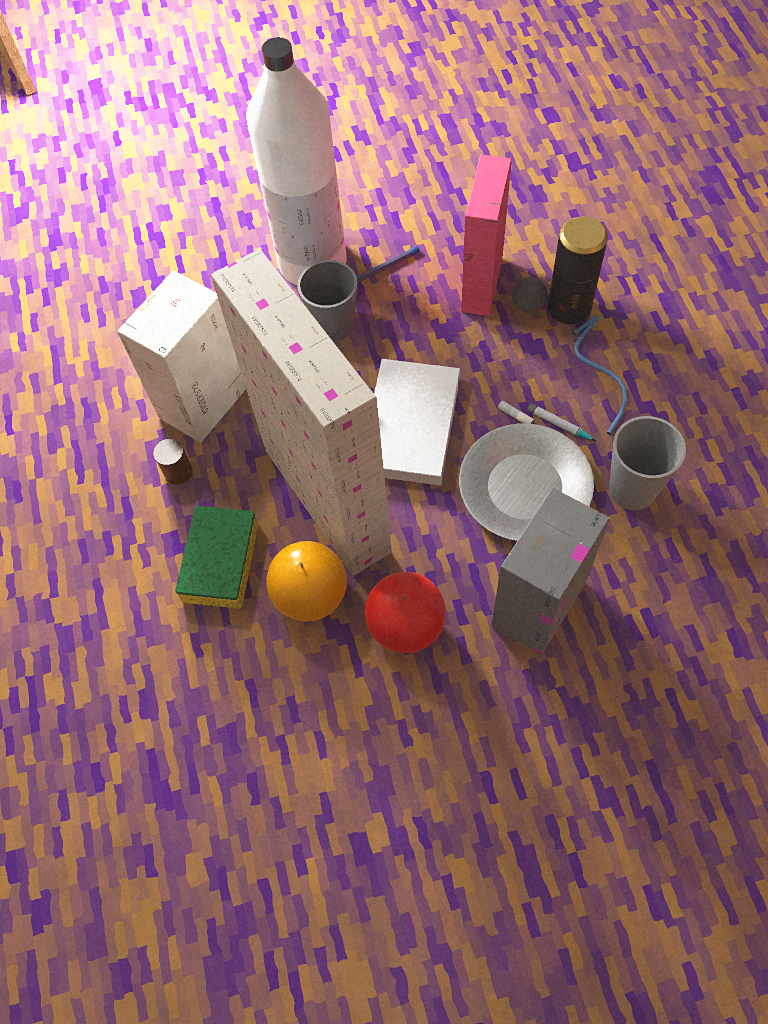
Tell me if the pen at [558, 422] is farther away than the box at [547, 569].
yep

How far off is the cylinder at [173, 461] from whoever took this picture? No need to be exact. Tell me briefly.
106 cm.

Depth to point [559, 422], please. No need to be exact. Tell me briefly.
About 110 cm from the camera.

